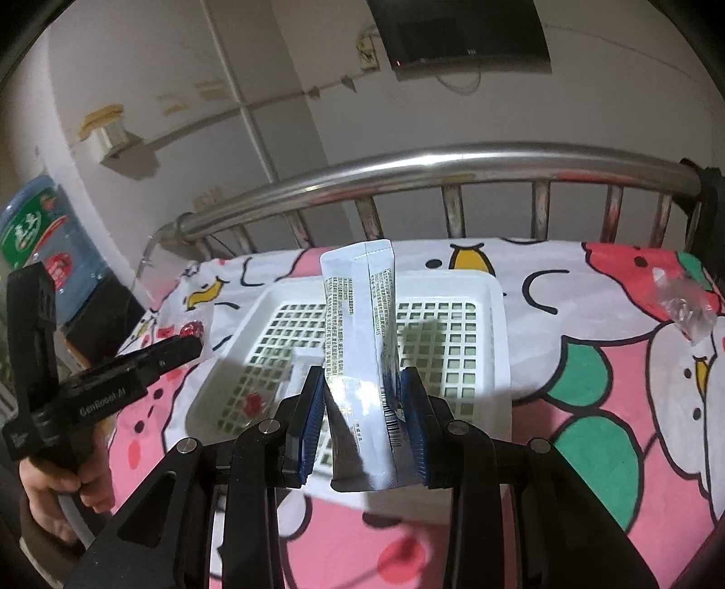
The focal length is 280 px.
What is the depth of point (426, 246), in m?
0.412
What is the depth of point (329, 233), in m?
1.543
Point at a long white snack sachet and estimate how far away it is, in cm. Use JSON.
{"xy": [371, 448], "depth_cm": 9.9}
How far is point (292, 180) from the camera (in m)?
0.423
